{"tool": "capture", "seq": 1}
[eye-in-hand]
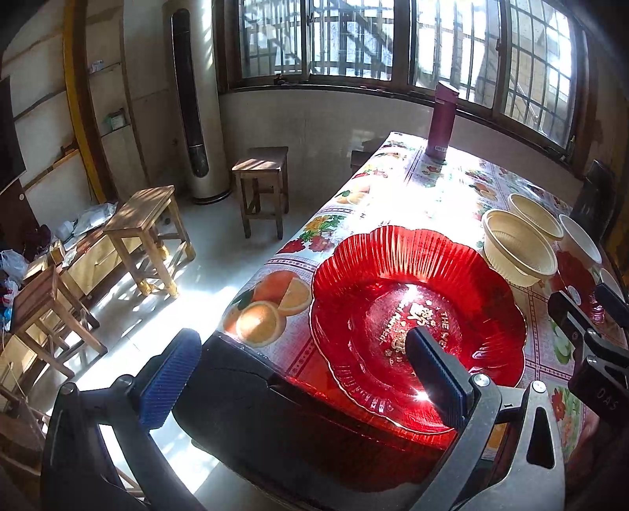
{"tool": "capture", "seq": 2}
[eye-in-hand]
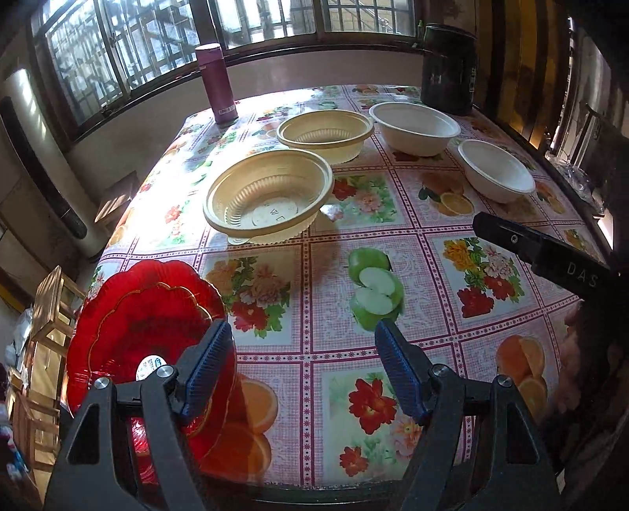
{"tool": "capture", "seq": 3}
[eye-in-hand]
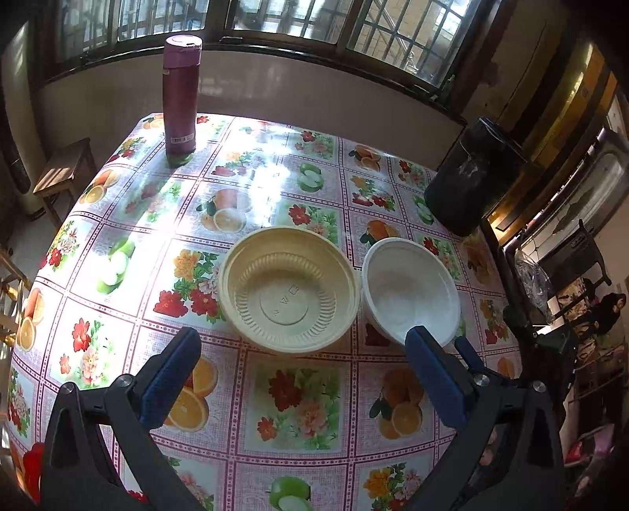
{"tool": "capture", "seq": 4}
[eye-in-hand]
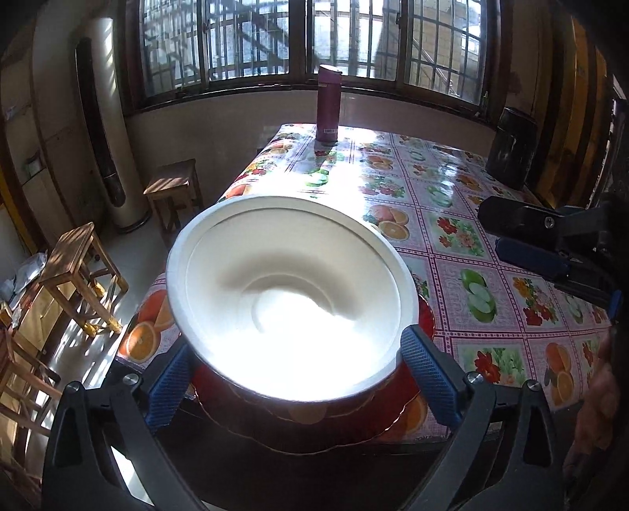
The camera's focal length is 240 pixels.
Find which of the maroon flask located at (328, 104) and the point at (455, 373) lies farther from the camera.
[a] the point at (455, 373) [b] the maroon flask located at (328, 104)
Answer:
b
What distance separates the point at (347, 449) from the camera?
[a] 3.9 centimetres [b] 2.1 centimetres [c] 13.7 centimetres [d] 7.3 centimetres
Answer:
c
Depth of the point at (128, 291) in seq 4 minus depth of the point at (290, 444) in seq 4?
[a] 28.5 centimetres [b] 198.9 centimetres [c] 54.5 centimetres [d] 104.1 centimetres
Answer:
d
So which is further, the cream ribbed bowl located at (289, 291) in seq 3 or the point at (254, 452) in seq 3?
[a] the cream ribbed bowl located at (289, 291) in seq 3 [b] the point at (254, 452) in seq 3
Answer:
a
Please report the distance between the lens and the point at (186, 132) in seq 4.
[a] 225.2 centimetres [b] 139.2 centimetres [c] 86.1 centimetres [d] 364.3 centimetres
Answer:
b
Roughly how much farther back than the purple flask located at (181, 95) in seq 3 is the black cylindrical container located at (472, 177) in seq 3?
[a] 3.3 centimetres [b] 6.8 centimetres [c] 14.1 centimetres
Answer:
b
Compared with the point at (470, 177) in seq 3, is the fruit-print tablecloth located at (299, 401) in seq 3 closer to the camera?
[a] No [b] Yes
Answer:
b
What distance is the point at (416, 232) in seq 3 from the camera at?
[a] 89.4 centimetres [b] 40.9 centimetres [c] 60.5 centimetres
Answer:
b
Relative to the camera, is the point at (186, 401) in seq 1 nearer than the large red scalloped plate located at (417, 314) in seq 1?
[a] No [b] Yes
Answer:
b
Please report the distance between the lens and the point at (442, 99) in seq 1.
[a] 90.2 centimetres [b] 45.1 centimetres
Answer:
b
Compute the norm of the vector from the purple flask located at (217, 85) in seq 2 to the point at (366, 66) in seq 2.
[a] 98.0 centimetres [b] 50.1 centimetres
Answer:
a
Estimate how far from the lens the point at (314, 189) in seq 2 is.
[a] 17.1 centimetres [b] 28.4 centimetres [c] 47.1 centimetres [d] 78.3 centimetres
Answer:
b
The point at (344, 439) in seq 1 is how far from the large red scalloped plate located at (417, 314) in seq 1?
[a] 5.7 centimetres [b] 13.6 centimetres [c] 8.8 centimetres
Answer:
b
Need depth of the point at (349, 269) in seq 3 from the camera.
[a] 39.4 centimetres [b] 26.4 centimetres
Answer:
b
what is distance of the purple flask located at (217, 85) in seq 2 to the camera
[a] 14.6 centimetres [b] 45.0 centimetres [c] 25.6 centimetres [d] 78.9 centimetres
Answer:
b
